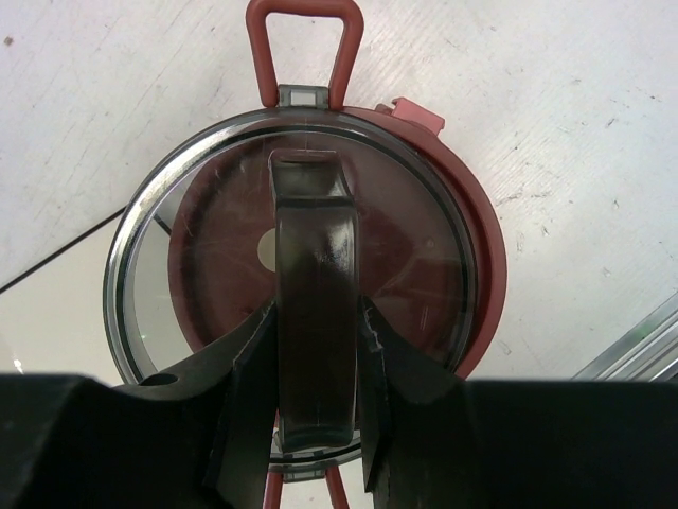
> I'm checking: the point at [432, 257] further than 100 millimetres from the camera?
Yes
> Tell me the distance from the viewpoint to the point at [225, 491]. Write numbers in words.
Seventy-one millimetres
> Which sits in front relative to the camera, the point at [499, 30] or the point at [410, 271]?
The point at [410, 271]
